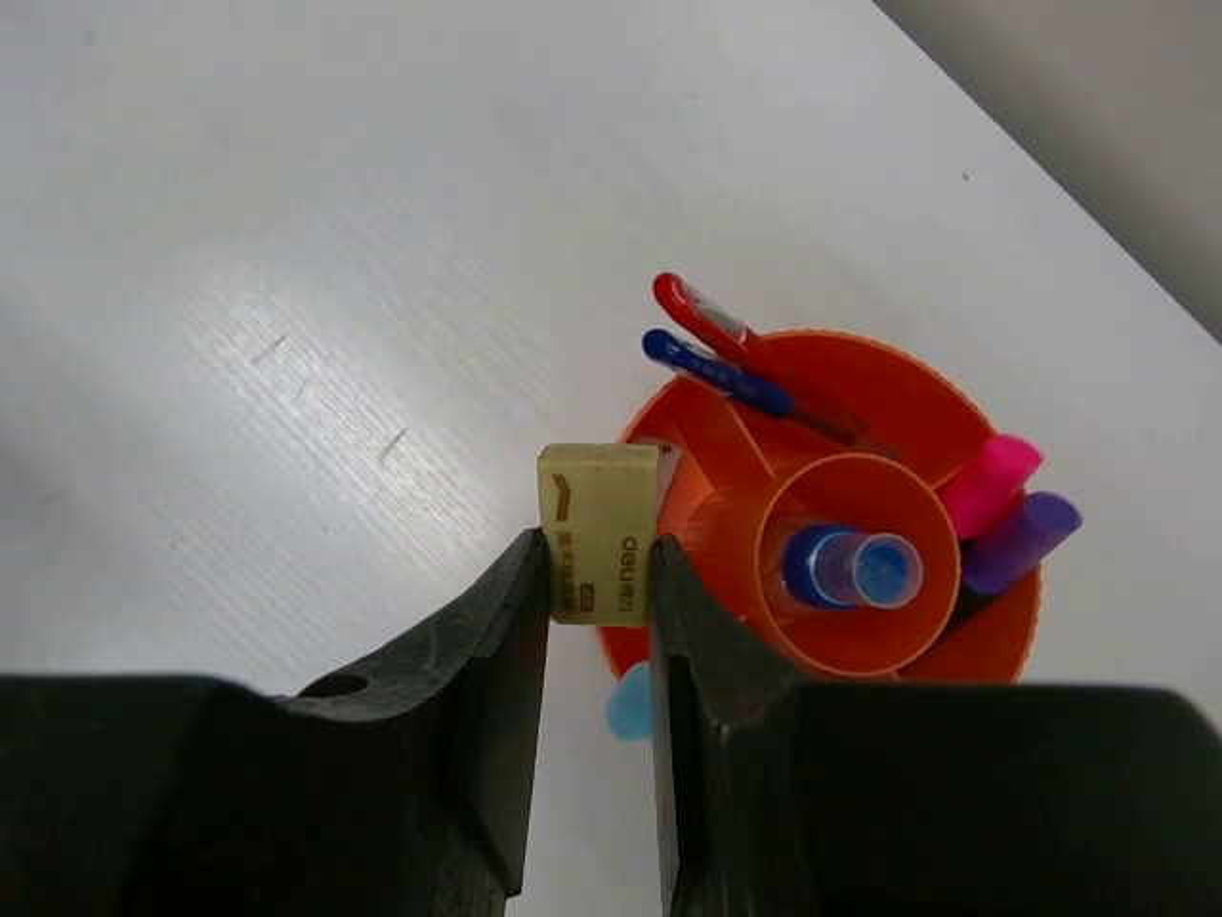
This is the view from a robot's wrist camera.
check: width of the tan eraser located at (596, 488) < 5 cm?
yes
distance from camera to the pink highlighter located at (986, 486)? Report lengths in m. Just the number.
0.23
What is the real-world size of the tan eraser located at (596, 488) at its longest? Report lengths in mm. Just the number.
33
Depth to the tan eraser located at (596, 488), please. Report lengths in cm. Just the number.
13
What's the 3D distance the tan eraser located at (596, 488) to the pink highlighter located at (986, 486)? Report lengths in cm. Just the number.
15
